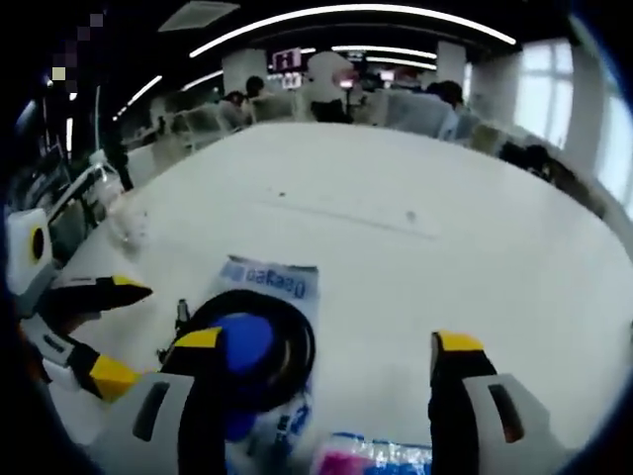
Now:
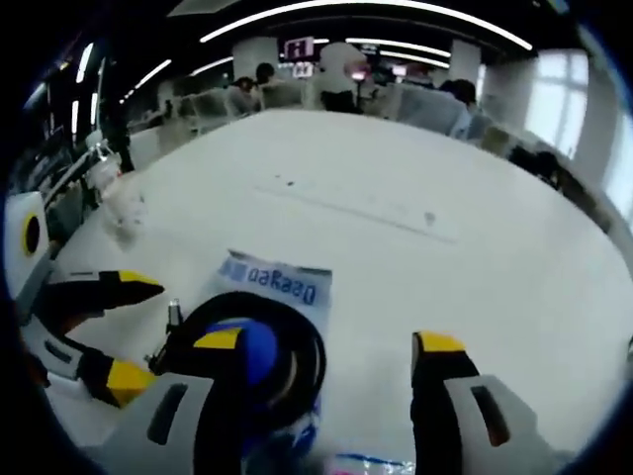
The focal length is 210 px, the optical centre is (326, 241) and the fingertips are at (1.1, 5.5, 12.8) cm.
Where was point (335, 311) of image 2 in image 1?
[324, 303]
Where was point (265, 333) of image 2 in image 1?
[261, 325]
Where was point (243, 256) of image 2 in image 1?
[241, 260]
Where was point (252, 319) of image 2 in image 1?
[250, 313]
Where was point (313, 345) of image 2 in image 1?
[303, 332]
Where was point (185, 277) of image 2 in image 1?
[189, 281]
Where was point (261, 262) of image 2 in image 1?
[257, 264]
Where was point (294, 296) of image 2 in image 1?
[286, 291]
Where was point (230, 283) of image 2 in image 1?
[231, 283]
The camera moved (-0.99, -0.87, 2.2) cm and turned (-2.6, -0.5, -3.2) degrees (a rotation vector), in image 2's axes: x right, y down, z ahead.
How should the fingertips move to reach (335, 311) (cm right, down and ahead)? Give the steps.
In image 1: (324, 303)
Lens distortion: small
Corrected for the turn = (324, 303) rotated by (2.6, 0.5, 3.2) degrees = (323, 293)
Parallax in y = 293 - 311 = -18 px
Pixels from centre = 293 - 241 = 52 px
Depth = (focal length * move down - pixels from centre * move ahead) / parallax = (210 * (-0.87) - 52 * 2.2) / (-18) = (-182.7 - 114.4) / (-18) = -297.1 / (-18) = 16.5 cm
Right of the camera ≈ 0.7 cm
Down from the camera ≈ 5.7 cm
Offset = (right, down, depth) - fingertips = (0.7, 5.7, 16.5) - (1.1, 5.5, 12.8) = (-0.4, 0.2, 3.7) cm
Between the fingers? no
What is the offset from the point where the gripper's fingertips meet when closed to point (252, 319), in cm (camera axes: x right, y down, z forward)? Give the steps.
In image 1: (250, 313)
Lens distortion: small
Corrected for the turn = (250, 313) rotated by (2.6, 0.5, 3.2) degrees = (250, 298)
Parallax in y = 298 - 319 = -21 px
Pixels from centre = 298 - 241 = 57 px
Depth = (focal length * move down - pixels from centre * move ahead) / parallax = (210 * (-0.87) - 57 * 2.2) / (-21) = (-182.7 - 125.4) / (-21) = -308.1 / (-21) = 14.7 cm
Right of the camera ≈ -5.7 cm
Down from the camera ≈ 6.0 cm
Offset = (right, down, depth) - fingertips = (-5.7, 6.0, 14.7) - (1.1, 5.5, 12.8) = (-6.8, 0.5, 1.9) cm
Between the fingers? no
